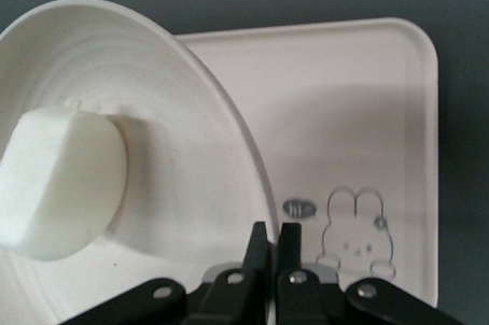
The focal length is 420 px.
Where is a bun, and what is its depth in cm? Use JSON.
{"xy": [51, 185], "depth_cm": 17.2}
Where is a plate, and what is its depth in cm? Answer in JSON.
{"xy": [110, 61], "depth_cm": 19.0}
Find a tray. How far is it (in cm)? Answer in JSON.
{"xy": [358, 94], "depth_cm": 31.2}
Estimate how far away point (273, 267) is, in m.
0.146
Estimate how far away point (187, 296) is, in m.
0.118
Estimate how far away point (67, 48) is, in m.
0.195
